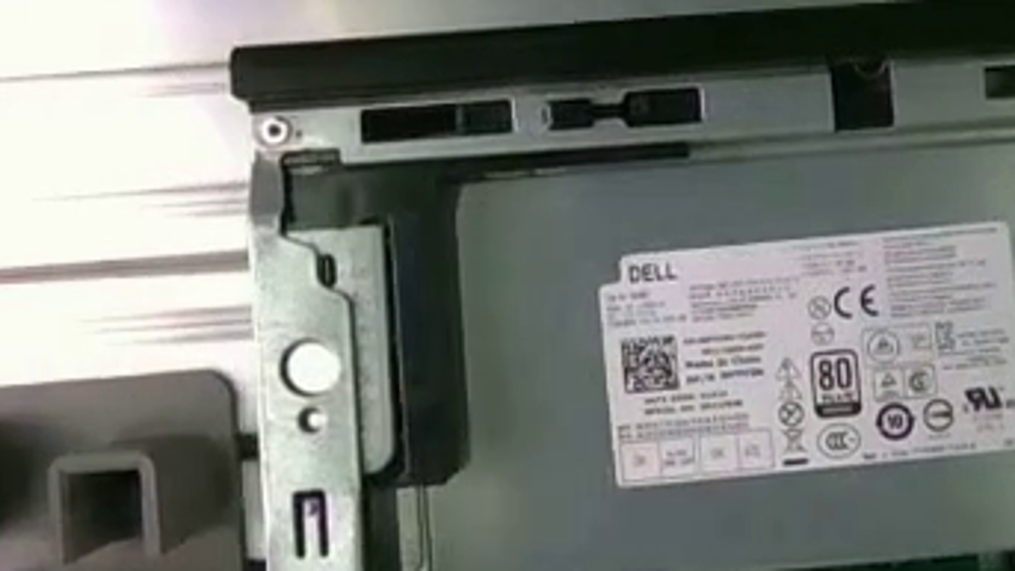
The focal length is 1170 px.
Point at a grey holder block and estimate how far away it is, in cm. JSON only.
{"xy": [152, 492], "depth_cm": 32.4}
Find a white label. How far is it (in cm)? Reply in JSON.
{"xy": [868, 347], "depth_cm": 21.6}
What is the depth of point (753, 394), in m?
0.216
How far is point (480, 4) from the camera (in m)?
0.376
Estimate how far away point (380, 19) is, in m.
0.375
